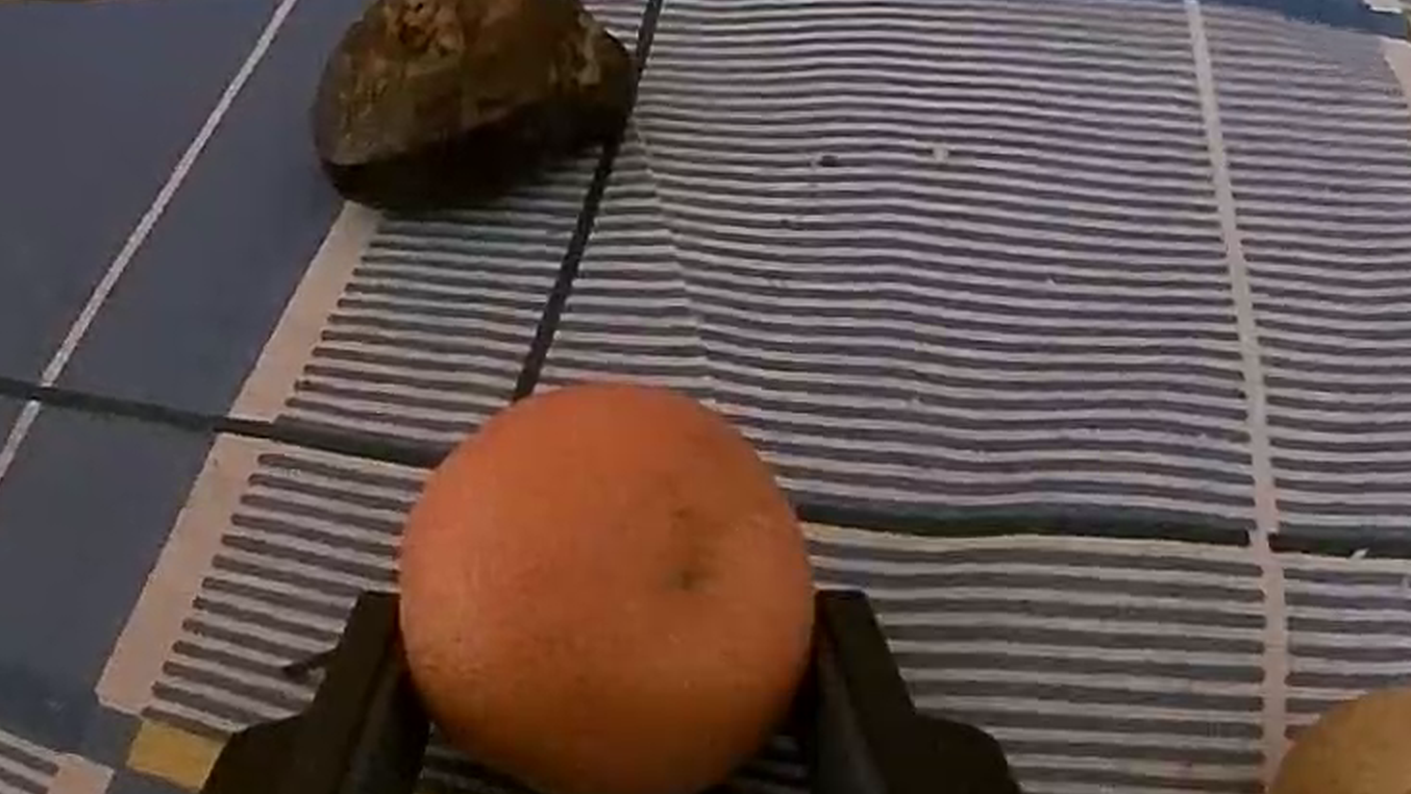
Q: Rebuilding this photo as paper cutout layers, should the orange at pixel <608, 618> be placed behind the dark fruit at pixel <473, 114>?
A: no
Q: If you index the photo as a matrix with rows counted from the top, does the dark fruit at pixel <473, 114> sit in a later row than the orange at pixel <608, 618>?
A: no
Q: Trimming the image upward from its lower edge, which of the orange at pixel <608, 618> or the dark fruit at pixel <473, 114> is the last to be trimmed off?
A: the dark fruit
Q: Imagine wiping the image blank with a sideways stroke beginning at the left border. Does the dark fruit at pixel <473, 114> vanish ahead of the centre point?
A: yes
